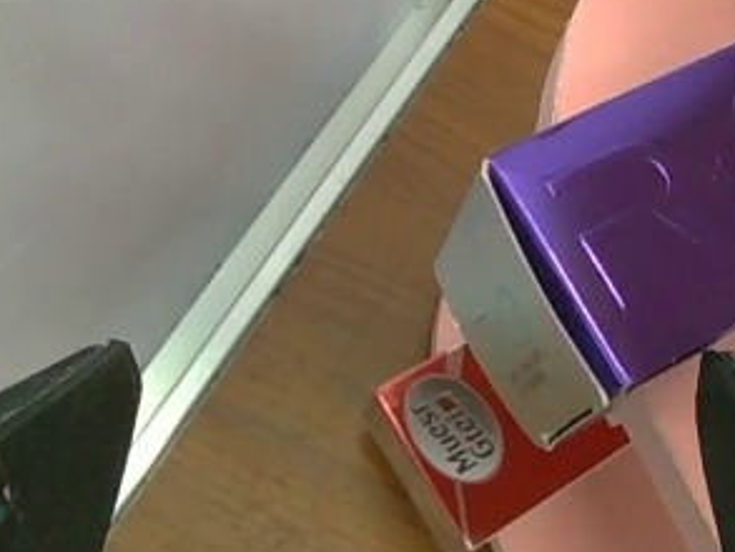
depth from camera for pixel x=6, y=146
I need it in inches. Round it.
Roughly 9 in.
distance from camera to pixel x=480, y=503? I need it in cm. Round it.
Roughly 30 cm.
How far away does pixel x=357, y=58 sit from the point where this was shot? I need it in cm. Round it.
Roughly 43 cm.
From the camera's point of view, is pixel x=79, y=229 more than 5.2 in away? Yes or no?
Yes.
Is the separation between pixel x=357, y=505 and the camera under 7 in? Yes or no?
No.
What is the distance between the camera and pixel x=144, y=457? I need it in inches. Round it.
Roughly 14 in.
